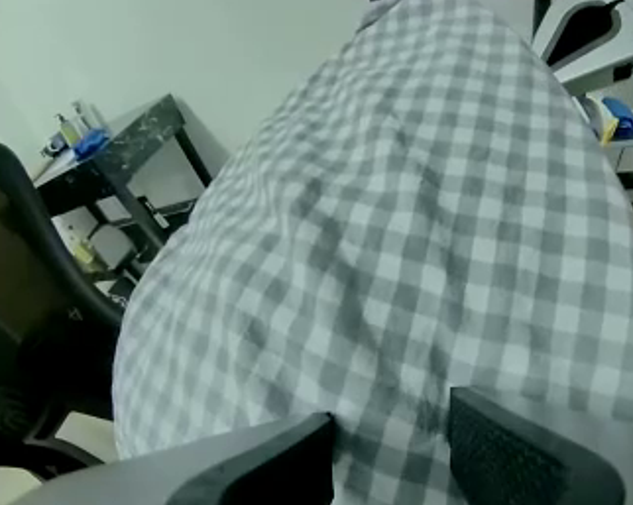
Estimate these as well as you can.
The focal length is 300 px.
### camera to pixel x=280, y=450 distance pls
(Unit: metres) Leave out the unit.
0.066

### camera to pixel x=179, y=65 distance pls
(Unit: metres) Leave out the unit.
1.093

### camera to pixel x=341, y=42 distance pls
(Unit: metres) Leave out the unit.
0.946

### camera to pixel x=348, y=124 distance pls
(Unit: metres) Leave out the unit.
0.184

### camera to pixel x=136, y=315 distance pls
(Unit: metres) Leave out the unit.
0.207

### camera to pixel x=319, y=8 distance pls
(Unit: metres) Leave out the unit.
0.872

